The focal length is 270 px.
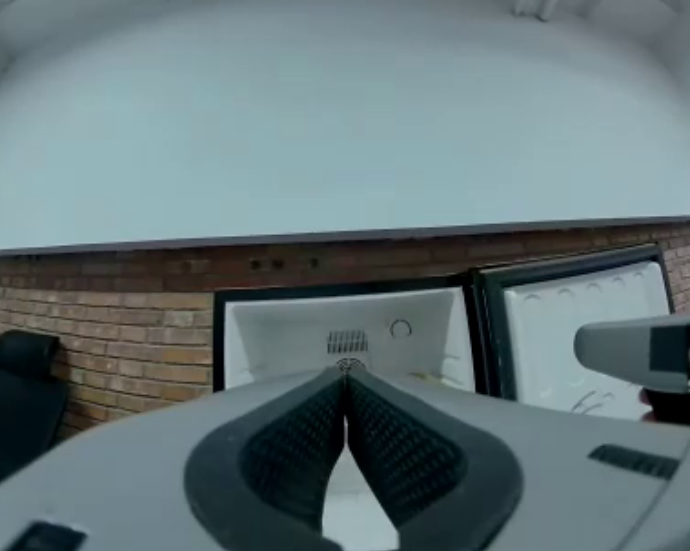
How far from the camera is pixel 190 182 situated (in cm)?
78.6

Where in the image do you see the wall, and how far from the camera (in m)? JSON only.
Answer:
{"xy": [119, 328], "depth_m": 0.824}

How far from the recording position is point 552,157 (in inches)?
33.05

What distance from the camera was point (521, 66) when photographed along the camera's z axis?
0.926 metres

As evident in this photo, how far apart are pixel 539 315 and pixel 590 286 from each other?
4.38 inches

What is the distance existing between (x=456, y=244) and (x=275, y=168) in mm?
659

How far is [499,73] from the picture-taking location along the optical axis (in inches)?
35.87

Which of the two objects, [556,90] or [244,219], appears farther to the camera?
[556,90]

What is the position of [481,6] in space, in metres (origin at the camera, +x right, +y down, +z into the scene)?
(0.807, -1.495, 1.012)

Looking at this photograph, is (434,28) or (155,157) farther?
(434,28)

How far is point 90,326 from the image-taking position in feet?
2.686

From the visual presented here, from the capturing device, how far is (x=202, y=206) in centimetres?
77.3

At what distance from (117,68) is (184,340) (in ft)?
4.568

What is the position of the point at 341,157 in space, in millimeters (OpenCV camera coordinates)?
(-11, -376, 817)

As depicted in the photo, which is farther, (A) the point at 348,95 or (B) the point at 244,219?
(A) the point at 348,95

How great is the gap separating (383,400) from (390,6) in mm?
1676

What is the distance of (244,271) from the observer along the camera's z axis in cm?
88.1

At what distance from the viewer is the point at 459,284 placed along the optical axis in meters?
0.432
